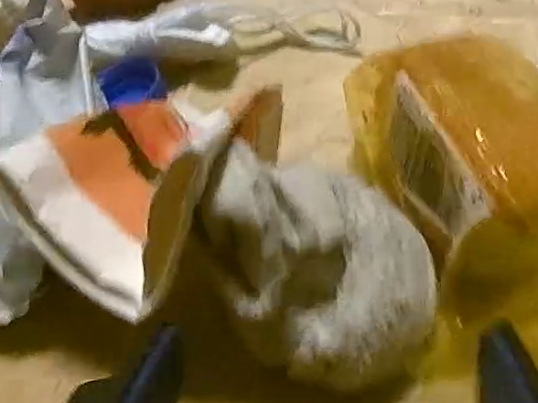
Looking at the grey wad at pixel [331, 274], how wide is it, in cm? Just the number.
5.7
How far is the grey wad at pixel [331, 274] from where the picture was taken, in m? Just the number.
0.119
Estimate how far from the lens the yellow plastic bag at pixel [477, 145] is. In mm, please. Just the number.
121
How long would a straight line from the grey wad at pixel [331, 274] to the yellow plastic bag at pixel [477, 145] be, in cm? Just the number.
4.2
